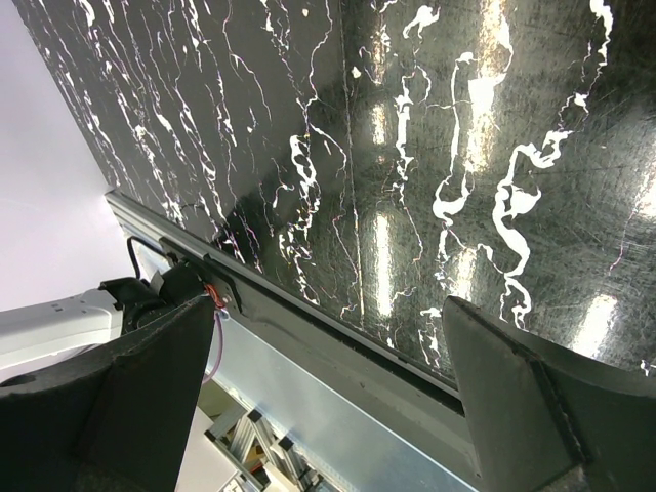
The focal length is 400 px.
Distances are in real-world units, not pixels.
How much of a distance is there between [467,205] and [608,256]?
0.08 m

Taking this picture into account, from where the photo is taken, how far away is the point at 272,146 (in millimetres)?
344

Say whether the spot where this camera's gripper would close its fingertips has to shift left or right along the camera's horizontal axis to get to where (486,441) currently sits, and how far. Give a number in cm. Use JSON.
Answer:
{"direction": "right", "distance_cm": 4.4}

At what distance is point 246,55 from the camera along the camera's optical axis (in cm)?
30.2

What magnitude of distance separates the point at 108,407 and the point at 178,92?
38.4 cm

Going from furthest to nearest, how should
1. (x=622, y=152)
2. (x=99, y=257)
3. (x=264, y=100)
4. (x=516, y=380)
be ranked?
(x=99, y=257) > (x=264, y=100) > (x=622, y=152) > (x=516, y=380)

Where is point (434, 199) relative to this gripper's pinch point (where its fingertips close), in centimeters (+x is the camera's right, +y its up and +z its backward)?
(6.8, 5.3, -11.2)

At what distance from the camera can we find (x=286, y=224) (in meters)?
0.40

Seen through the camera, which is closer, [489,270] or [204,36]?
[489,270]

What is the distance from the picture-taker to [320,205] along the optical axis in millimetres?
345

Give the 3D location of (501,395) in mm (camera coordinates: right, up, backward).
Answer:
(42, -36, -99)

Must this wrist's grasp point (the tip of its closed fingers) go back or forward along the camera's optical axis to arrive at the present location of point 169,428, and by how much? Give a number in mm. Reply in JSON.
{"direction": "back", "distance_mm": 42}

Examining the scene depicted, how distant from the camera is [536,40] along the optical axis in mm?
175

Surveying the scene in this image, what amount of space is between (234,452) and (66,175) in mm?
2074

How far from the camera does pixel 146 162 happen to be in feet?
1.82

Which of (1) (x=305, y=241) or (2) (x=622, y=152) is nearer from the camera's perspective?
(2) (x=622, y=152)

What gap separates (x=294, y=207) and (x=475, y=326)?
10.84 inches

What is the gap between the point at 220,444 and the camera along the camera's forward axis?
2332 millimetres

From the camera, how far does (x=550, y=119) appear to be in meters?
0.19

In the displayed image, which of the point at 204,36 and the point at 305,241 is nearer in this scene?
the point at 204,36

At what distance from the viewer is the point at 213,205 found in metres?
0.49

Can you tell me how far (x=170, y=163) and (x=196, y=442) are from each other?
241.3cm

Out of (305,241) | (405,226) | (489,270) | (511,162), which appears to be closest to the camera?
(511,162)

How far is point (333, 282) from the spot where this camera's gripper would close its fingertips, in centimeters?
25.2

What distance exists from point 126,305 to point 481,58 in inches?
20.03

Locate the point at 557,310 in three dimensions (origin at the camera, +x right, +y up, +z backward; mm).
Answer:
(139, -37, -245)

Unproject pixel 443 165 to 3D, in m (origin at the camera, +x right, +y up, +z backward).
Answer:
(0.067, 0.051, -0.243)
